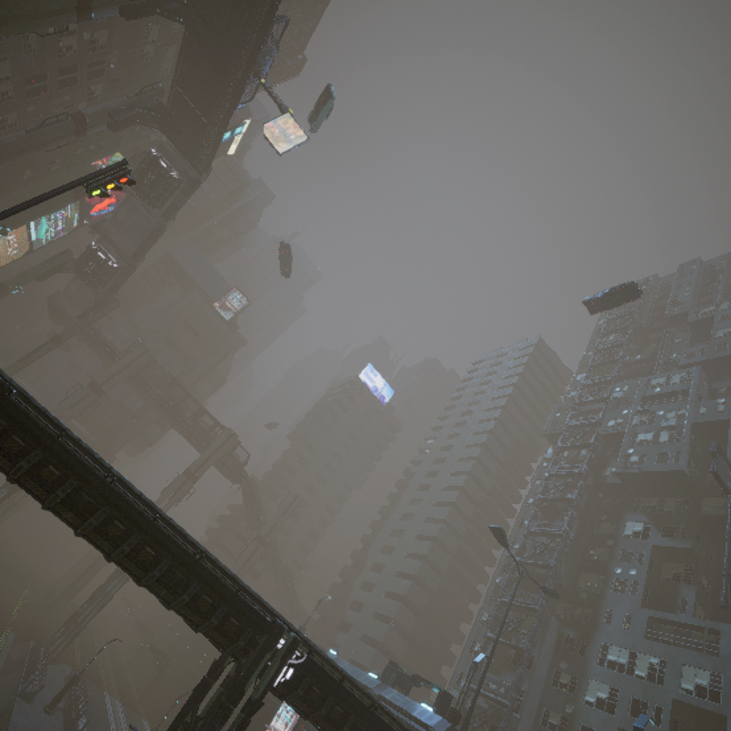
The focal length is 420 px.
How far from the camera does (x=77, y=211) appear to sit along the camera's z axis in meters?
56.5

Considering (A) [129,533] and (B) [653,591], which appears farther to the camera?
(B) [653,591]

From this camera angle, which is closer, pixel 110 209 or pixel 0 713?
pixel 0 713

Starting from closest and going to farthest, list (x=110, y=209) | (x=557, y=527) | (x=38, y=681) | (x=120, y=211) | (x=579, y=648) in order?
(x=38, y=681) < (x=579, y=648) < (x=557, y=527) < (x=120, y=211) < (x=110, y=209)

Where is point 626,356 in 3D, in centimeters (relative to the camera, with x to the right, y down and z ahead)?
(3560, -92, 5849)

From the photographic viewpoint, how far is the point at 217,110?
118ft

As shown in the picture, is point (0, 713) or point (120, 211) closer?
point (0, 713)

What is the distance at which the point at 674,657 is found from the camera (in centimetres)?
3002

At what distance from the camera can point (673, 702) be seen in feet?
92.7

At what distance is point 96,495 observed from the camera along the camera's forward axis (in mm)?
13555

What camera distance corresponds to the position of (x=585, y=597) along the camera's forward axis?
3768cm

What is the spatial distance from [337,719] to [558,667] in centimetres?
2787

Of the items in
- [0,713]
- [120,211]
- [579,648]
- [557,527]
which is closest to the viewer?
[0,713]

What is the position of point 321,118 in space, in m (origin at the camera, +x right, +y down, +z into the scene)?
(-4.18, -22.96, 40.58)

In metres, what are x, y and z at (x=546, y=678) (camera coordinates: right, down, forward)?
(15.13, 26.31, 34.32)

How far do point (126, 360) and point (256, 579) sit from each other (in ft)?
139

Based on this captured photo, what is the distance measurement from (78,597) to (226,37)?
89.2 meters

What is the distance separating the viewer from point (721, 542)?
37155 mm

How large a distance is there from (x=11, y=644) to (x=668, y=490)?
61.9m

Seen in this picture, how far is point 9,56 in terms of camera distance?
32.9 meters

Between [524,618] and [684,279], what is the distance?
2214 inches

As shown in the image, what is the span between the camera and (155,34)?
143 feet

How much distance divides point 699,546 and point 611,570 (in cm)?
741
